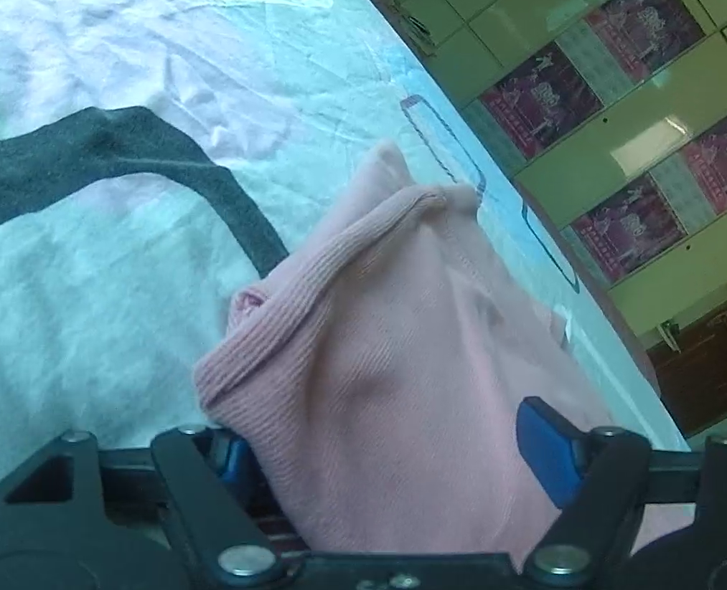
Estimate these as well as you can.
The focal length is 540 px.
pixel (633, 196) observed depth (millimetres): 2291
depth of pixel (405, 0) (millimetres): 2270
the bedspread at pixel (61, 9) camera range (millimetres): 153
deeper object, pixel (621, 279) vs the pink garment at pixel (391, 368): pixel (621, 279)
lens-to-pixel (215, 497) distance (millimetres): 76
range delta pixel (230, 26) minus pixel (176, 100) (millimetres): 63
measured distance the pink garment at pixel (391, 368) to the bedspread at pixel (61, 9) (millimetres): 180
lens-to-pixel (592, 216) distance (millimetres): 2396
